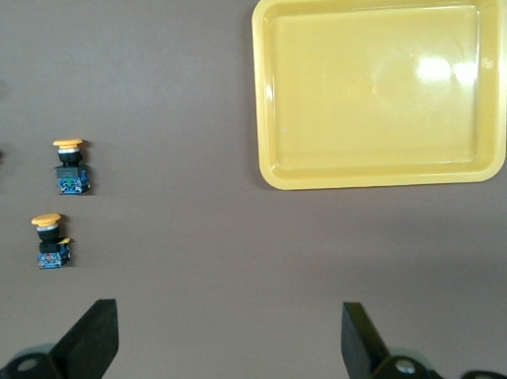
For alignment with the yellow tray near (375, 181), what lateral step should the arm take, in millimeters? Reply in plain English. -> Close to 175 millimeters to the right.
How far must I push the gripper forward so the fingertips line up with the yellow tray near (375, 181), in millimeters? Reply in plain English. -> About 364 millimeters, forward only.
What vertical jog, in the gripper's frame, puts the fingertips in line with the yellow tray near (375, 181), in millimeters? Reply in plain English. -> A correction of 4 millimeters up.
